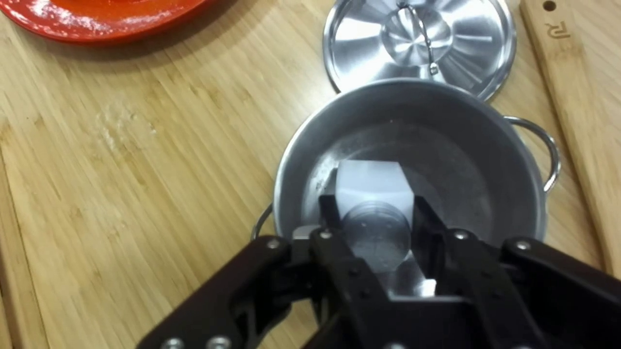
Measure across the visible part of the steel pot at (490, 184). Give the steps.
Physical span ~ 11.5 cm
Opposite edges: (284, 154), (537, 167)
Span in pixels = sqrt((537 - 284)**2 + (167 - 154)**2) = 253 px
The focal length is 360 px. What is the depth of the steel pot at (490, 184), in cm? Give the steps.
Depth = focal length * physical span / span in pixels = 360 * 11.5 / 253 = 16.4 cm
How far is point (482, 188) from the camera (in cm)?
18.4
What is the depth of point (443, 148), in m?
0.196
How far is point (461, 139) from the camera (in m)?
0.188
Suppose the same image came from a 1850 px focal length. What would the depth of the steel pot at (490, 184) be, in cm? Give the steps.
Depth = focal length * physical span / span in pixels = 1850 * 11.5 / 253 = 84.1 cm
